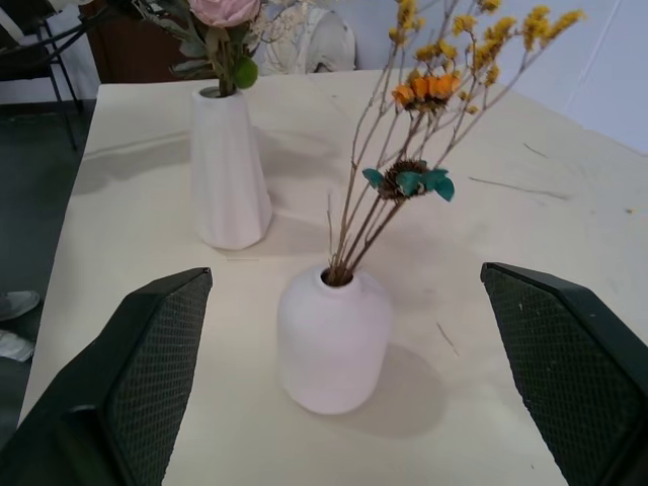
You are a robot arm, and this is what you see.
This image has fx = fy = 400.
The camera sees the rounded vase seen at <334, 339> at a depth of 233 mm.
The camera sees the surface at <591, 205> at a depth of 495 mm.
The camera sees the surface at <260, 365> at a depth of 296 mm.
The camera sees the surface at <309, 77> at a depth of 830 mm.
The camera sees the surface at <311, 62> at a depth of 1235 mm.
The camera sees the surface at <136, 436> at a depth of 62 mm.
